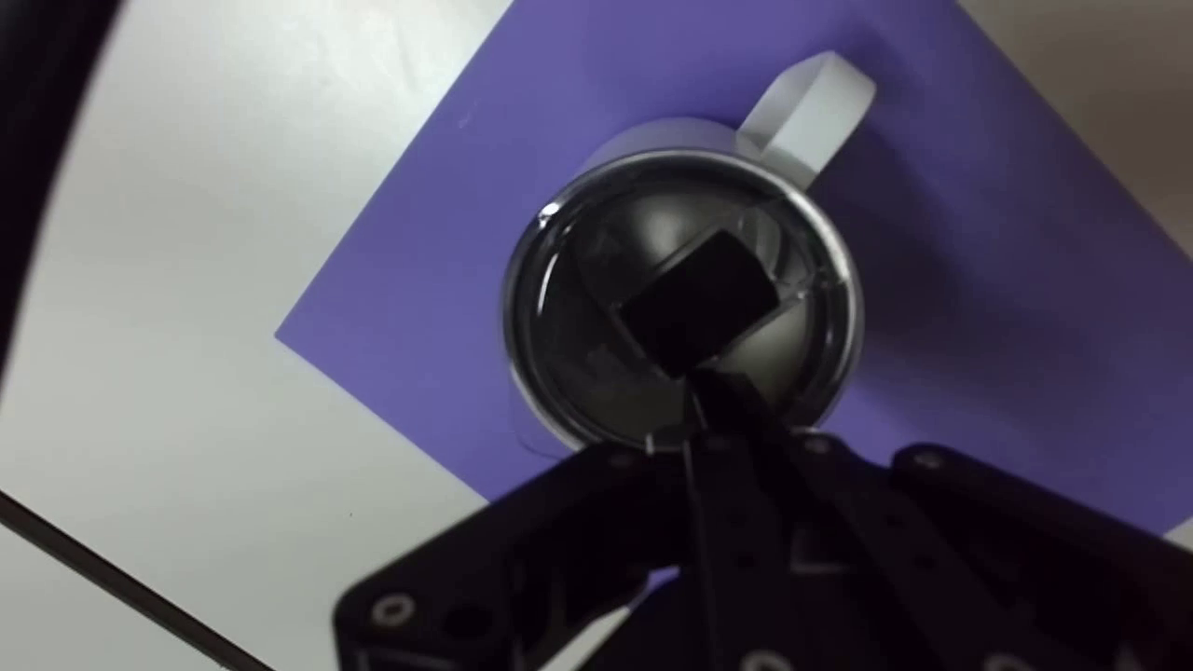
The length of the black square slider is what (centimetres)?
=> 4 cm
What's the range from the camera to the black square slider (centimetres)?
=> 17 cm
